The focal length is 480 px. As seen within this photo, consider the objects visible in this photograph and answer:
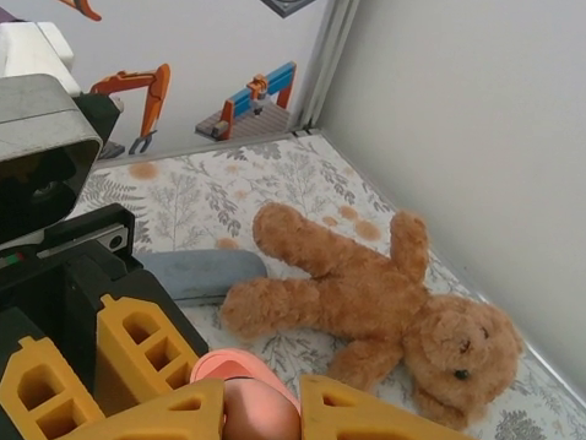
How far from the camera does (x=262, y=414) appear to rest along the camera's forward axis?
8.4 centimetres

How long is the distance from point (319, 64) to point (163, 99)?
28.0 centimetres

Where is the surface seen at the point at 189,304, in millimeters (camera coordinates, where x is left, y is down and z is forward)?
(115, 94, 527)

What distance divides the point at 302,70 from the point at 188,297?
1.631 feet

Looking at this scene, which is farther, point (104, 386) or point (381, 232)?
point (381, 232)

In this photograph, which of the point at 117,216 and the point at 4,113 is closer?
the point at 4,113

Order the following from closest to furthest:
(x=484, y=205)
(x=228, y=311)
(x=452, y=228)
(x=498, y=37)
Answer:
(x=228, y=311), (x=498, y=37), (x=484, y=205), (x=452, y=228)

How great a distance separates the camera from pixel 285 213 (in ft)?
1.729

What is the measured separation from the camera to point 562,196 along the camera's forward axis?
60.9 cm

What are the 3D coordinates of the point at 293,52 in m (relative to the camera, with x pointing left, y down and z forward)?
(0.000, -0.280, 0.811)

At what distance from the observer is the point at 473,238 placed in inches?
28.53

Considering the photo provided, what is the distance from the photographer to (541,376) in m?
0.596

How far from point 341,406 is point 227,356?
0.183 ft

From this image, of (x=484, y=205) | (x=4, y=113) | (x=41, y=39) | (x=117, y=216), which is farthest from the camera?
(x=484, y=205)

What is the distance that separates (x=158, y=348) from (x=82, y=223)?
2.27 inches

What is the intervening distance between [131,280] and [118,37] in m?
0.566

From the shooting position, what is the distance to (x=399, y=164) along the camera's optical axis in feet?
2.675

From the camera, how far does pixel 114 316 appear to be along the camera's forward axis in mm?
149

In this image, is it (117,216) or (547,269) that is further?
(547,269)

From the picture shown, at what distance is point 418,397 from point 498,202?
306mm

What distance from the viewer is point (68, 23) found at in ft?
1.904

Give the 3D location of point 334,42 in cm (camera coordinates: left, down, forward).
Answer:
(-6.7, -29.7, 81.7)

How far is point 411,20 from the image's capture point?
739 millimetres
